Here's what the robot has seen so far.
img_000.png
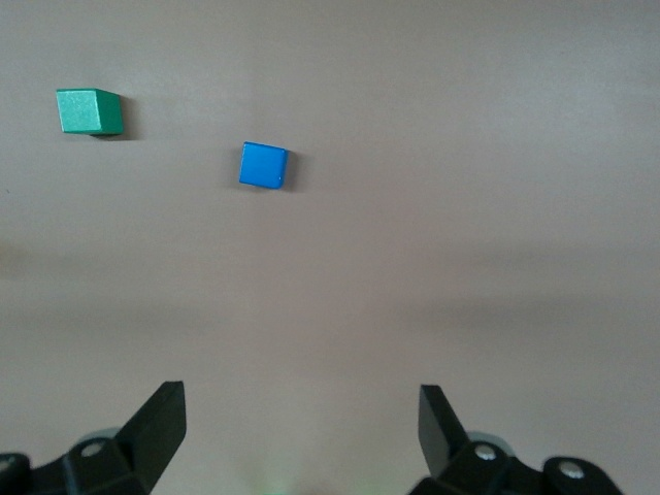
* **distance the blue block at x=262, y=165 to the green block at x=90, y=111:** 21 centimetres.
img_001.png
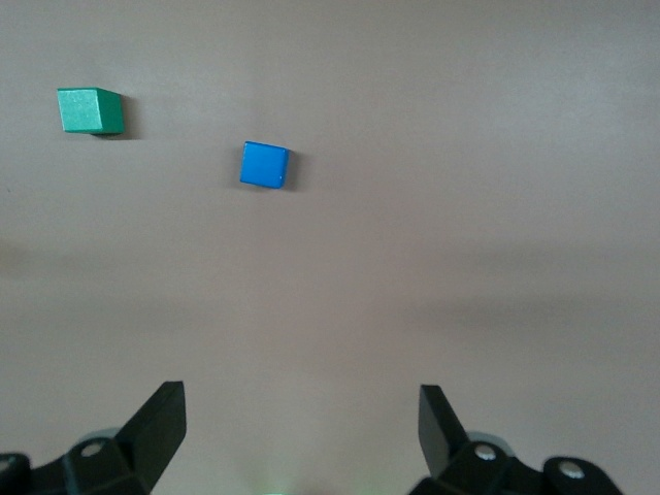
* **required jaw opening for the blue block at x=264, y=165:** 6 centimetres.
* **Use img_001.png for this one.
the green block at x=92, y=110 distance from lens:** 46 centimetres.
